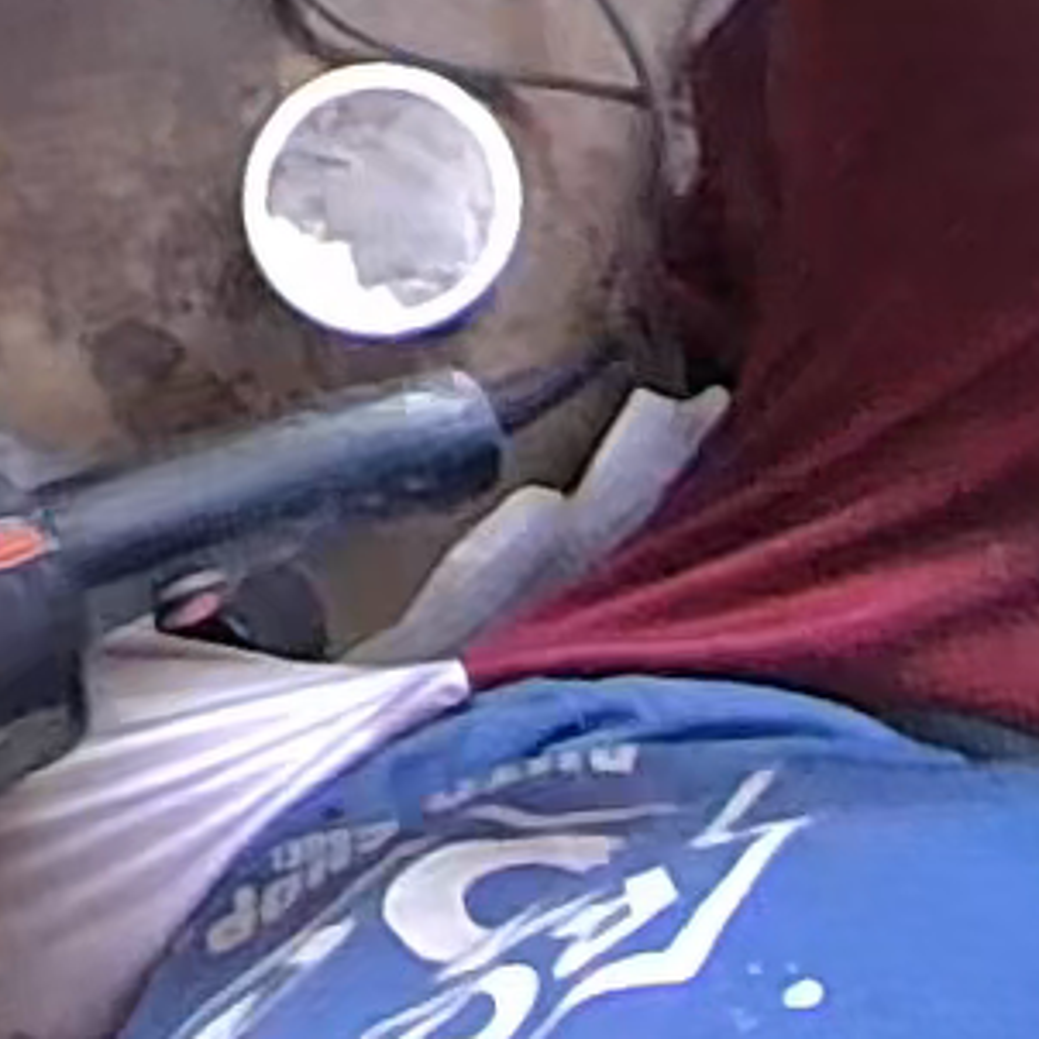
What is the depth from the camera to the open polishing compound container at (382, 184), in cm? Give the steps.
Edges: (240, 201), (526, 201)
Physical size across the line of sight ≈ 11.8 cm
Apparent size = 526 − 240 = 286 px
Focal length ≈ 2080 px
Distance from the camera = focal length × physical size ÷ apparent size = 2080 × 11.8 ÷ 286 = 85.8 cm
